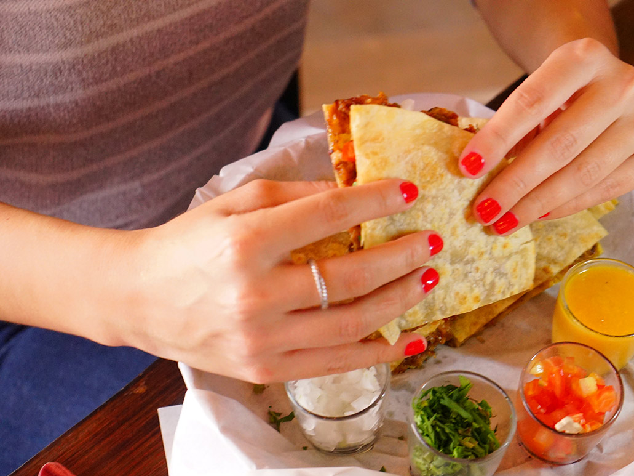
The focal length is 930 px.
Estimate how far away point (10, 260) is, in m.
0.422
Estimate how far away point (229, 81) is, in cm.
52.8
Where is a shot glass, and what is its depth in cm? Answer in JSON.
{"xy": [460, 470], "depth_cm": 41.9}
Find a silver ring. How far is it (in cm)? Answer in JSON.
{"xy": [318, 283], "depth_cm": 37.2}
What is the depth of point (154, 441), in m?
0.450
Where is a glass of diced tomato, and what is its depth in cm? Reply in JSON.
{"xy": [567, 401], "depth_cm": 45.3}
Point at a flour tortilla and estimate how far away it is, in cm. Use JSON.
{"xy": [439, 212], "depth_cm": 43.1}
